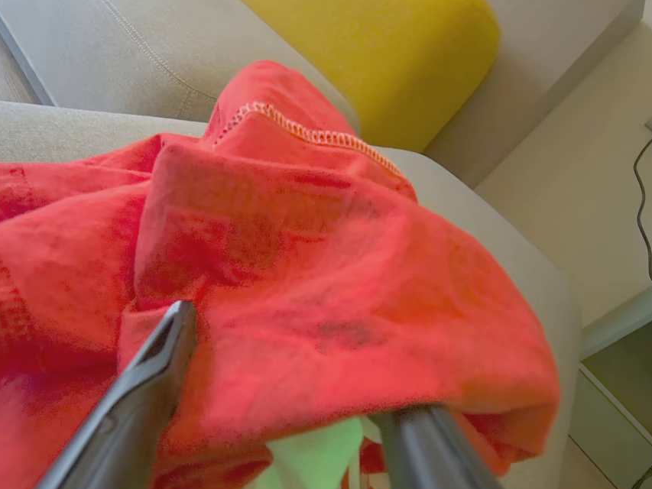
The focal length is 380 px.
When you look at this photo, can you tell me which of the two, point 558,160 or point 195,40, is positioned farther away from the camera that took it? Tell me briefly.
Probably point 558,160.

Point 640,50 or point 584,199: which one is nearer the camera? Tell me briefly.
Point 640,50 is closer.

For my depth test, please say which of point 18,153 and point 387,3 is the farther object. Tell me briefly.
Point 387,3 is farther.

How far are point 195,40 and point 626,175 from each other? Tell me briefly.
Straight line: 114.2 centimetres.

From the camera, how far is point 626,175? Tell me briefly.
110.7 centimetres from the camera.

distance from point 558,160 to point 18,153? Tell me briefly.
I get 128.6 centimetres.

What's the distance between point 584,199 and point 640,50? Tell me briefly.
Just about 38.4 centimetres.

